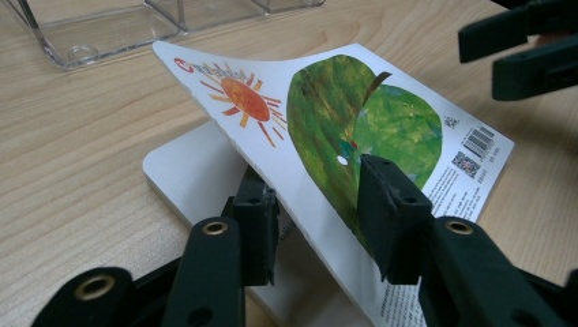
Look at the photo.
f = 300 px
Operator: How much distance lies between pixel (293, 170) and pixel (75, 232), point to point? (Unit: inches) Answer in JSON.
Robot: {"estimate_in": 3.6}
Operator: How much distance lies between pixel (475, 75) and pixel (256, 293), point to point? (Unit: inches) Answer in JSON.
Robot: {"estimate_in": 10.7}
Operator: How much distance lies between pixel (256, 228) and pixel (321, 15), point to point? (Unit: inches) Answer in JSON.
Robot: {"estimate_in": 10.3}
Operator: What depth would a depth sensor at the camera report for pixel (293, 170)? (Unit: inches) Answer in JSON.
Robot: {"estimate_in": 3.7}
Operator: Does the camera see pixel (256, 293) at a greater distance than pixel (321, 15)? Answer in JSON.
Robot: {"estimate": false}
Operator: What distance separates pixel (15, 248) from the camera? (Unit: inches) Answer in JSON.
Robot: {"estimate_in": 4.2}
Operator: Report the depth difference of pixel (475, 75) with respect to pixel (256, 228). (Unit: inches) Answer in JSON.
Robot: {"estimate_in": 7.6}
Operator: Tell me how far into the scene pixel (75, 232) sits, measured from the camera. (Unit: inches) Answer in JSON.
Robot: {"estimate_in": 4.5}
